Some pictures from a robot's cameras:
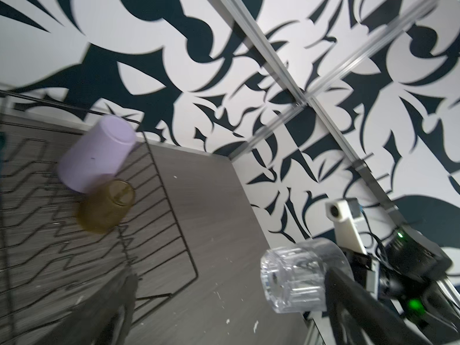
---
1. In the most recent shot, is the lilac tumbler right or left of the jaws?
left
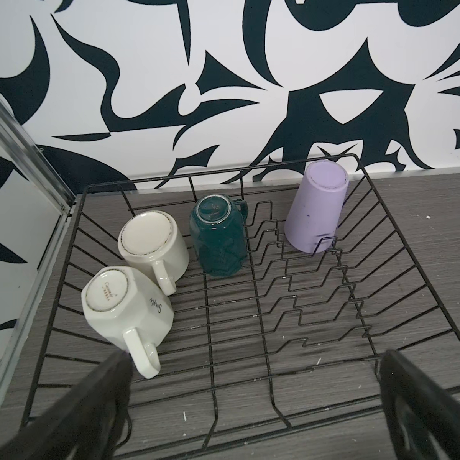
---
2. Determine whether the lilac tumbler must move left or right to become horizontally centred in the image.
left
